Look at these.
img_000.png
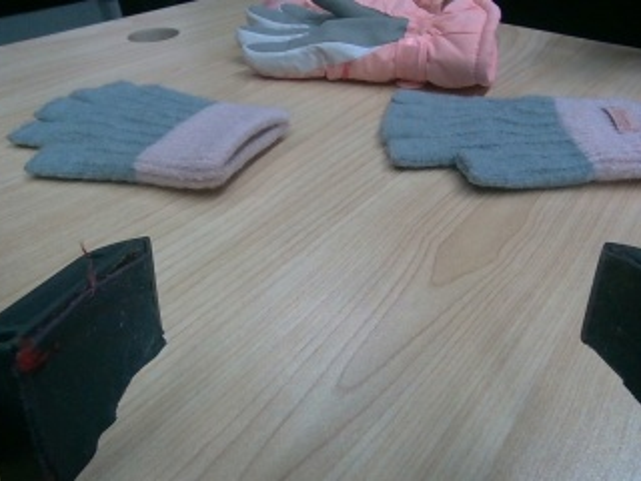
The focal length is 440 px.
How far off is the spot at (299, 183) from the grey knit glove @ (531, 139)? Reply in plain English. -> The straight-line distance between the grey knit glove @ (531, 139) and the spot at (299, 183) is 132 mm.
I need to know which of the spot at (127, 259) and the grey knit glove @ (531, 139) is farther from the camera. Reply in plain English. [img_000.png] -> Between the spot at (127, 259) and the grey knit glove @ (531, 139), the more distant from the lens is the grey knit glove @ (531, 139).
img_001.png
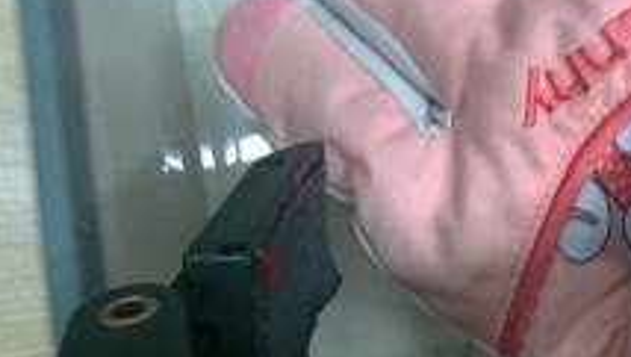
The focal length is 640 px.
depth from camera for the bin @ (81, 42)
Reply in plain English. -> The bin @ (81, 42) has a depth from the camera of 114 mm.
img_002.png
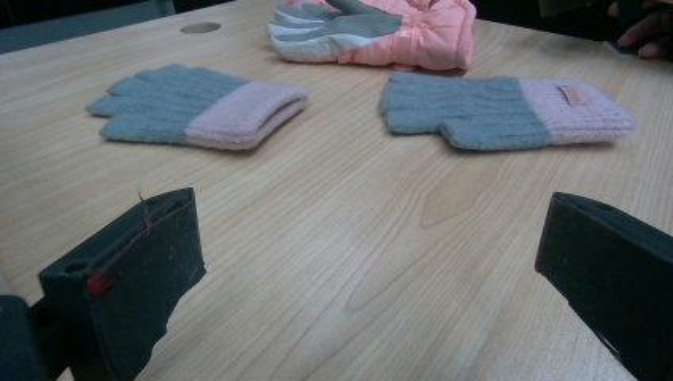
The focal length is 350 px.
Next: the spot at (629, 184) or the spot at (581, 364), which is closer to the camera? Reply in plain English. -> Measured from the camera, the closer of the spot at (629, 184) and the spot at (581, 364) is the spot at (581, 364).
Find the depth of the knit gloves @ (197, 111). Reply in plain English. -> The camera sees the knit gloves @ (197, 111) at a depth of 244 mm.
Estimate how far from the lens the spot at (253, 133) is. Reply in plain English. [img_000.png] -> The camera is separated from the spot at (253, 133) by 237 mm.
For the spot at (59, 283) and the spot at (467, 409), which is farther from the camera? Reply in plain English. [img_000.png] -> When the spot at (59, 283) and the spot at (467, 409) are compared by camera distance, the farther is the spot at (467, 409).
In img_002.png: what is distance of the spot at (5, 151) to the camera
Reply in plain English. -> The camera sees the spot at (5, 151) at a depth of 226 mm.
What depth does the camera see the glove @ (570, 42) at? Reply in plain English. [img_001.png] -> The image puts the glove @ (570, 42) at a depth of 91 mm.
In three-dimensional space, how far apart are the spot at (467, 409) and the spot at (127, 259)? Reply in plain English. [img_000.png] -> A straight line from the spot at (467, 409) to the spot at (127, 259) would be 107 mm long.
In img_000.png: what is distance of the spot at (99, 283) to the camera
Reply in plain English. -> The spot at (99, 283) appears at a camera distance of 72 mm.
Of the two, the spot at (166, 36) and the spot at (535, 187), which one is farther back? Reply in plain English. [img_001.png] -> Between the spot at (166, 36) and the spot at (535, 187), the greater distance from the camera belongs to the spot at (166, 36).
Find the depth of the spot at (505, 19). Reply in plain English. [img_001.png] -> Measured from the camera, the spot at (505, 19) is 98 mm away.
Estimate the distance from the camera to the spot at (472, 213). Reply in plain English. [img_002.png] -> The z-distance from the camera to the spot at (472, 213) is 178 mm.
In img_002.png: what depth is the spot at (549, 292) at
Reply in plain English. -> The image puts the spot at (549, 292) at a depth of 142 mm.
